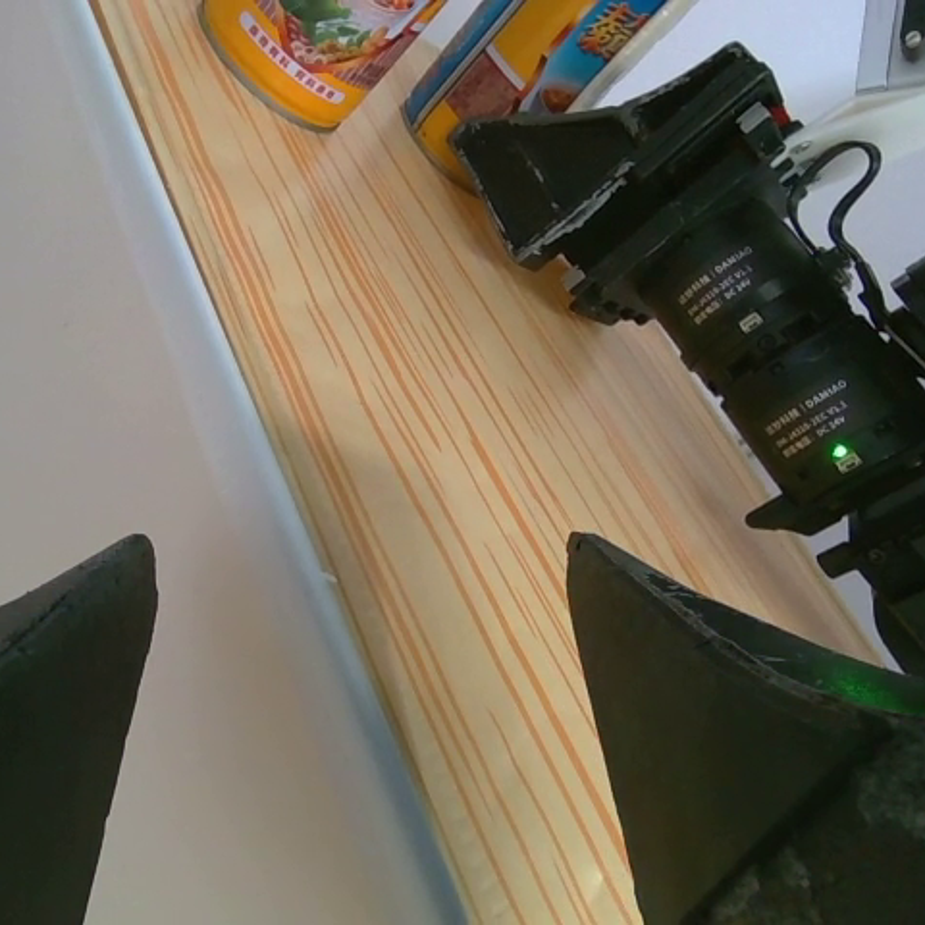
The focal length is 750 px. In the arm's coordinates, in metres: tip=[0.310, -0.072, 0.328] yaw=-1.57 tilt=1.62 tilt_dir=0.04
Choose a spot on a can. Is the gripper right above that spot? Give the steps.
Can: pixel (311, 56)
Going straight down, the gripper lands at: (352, 562)
Error right in the picture: about -0.033 m
Error up in the picture: about 0.179 m
Picture right, in the arm's axes = (cos(yaw), sin(yaw)) = (cos(-1.57), sin(-1.57)) = (0.001, -1.000)
Picture up, in the arm's axes = (-sin(yaw), cos(yaw)) = (1.000, 0.001)
Move = error right * picture right + error up * picture up = -0.033 * (0.001, -1.000) + 0.179 * (1.000, 0.001) = (0.179, 0.033) m
Target = tip + move = (0.310, -0.072) + (0.179, 0.033) = (0.489, -0.039) m
Length of the move = sqrt(0.179^2 + 0.033^2) = 0.182 m
Lined up (within 0.02 m)? 0.182 >= 0.02, so no
